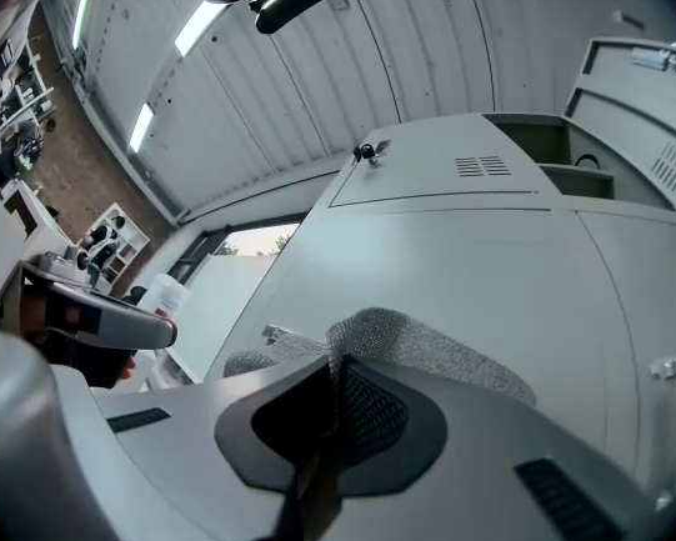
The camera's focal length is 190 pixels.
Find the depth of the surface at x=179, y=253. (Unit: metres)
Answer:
2.83
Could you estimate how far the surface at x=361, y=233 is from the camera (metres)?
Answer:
0.19
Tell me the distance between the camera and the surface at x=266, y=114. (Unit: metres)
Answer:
1.47
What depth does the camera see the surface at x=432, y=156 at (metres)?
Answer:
0.25
